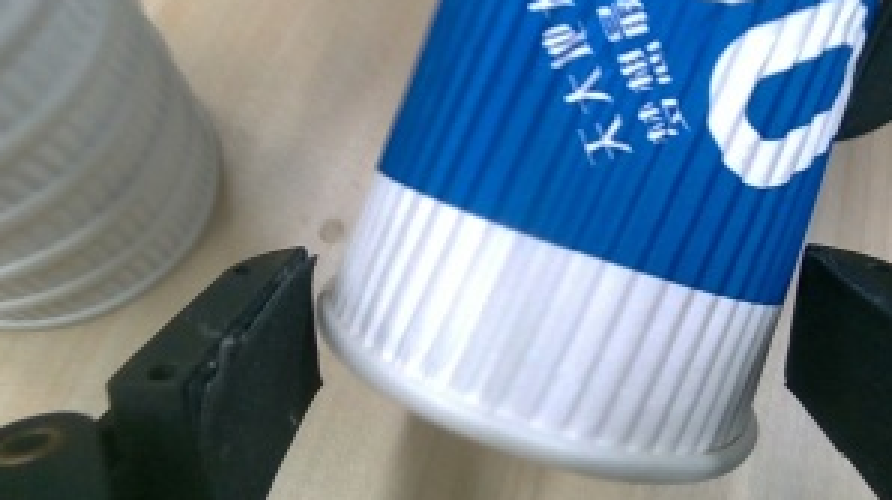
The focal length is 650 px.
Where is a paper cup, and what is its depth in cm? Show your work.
Position in the image: (549, 303)
Opposite edges: (412, 87), (812, 200)
Apparent size = √((812 − 412)² + (200 − 87)²) = 416 px
Physical size ≈ 4.6 cm
Depth = focal length × physical size ÷ apparent size = 650 × 4.6 ÷ 416 = 7.2 cm
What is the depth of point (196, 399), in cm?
6.3
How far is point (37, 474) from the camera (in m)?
0.06
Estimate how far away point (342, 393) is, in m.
0.15
